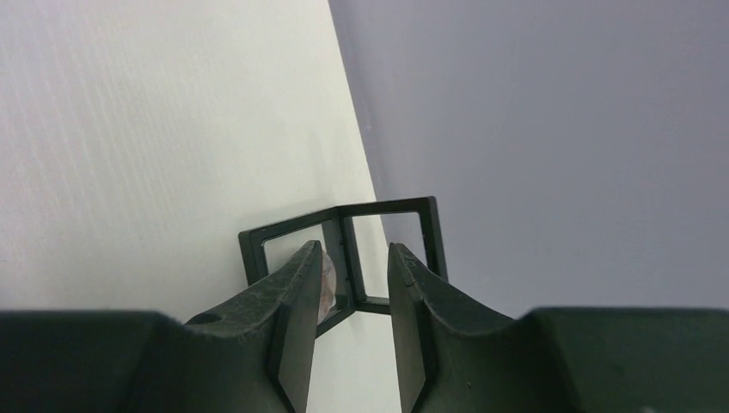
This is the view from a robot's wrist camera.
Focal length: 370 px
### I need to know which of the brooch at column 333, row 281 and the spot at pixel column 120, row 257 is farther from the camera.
brooch at column 333, row 281

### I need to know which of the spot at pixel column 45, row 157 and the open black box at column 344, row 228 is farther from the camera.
open black box at column 344, row 228

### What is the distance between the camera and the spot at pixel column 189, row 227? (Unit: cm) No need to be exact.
16

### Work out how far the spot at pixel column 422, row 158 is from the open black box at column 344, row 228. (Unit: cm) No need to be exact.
8

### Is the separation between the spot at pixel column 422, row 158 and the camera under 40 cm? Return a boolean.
True

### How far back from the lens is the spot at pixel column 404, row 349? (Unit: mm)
94

